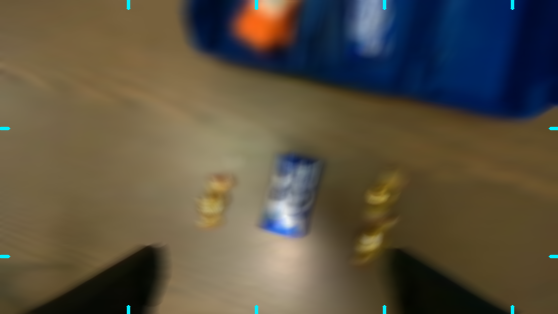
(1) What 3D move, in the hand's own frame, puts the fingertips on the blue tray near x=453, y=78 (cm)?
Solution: 16.6 cm to the right, 1.3 cm up and 20.8 cm forward.
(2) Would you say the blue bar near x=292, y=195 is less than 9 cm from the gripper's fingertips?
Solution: No.
